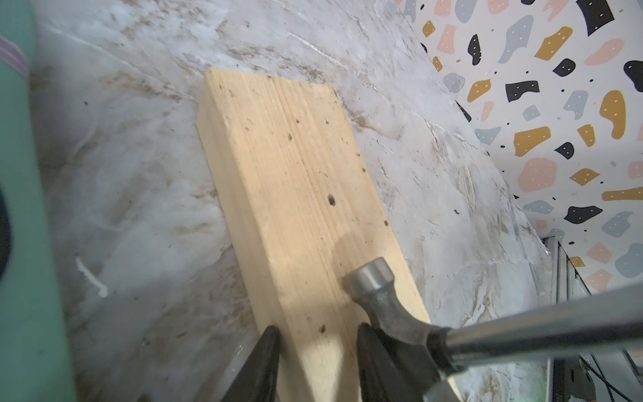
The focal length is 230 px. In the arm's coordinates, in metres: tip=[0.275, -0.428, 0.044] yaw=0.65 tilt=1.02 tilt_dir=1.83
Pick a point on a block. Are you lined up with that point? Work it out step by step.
Block: at (295, 195)
Going straight down, the gripper lands at: (317, 336)
Error right in the image ≈ -0.017 m
Error up in the image ≈ 0.055 m
Image right, in the arm's axes = (cos(yaw), sin(yaw)) = (cos(0.65), sin(0.65)) = (0.796, 0.605)
Image up, in the arm's axes = (-sin(yaw), cos(yaw)) = (-0.605, 0.796)
Move = error right · image right + error up · image up = -0.017 · (0.796, 0.605) + 0.055 · (-0.605, 0.796) = (-0.047, 0.033) m
Goal = tip + move = (0.275, -0.428) + (-0.047, 0.033) = (0.228, -0.395) m
Distance to move = √((-0.047)² + 0.033²) = 0.057 m
Lined up (within 0.02 m)? 0.057 ≥ 0.02, so no
